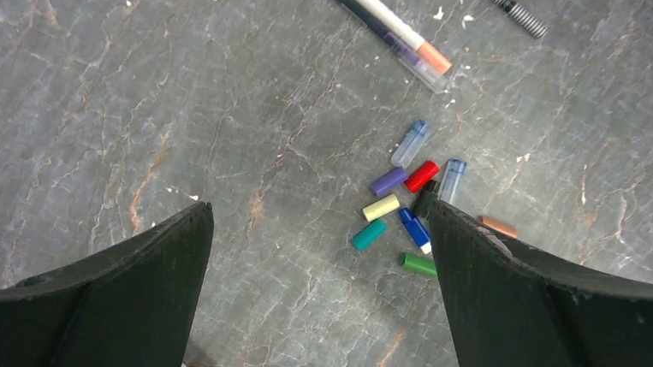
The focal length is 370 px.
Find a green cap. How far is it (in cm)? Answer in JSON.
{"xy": [375, 229], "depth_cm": 31.3}
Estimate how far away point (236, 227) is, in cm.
32.9
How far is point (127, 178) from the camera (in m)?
0.334
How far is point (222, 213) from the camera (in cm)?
32.9
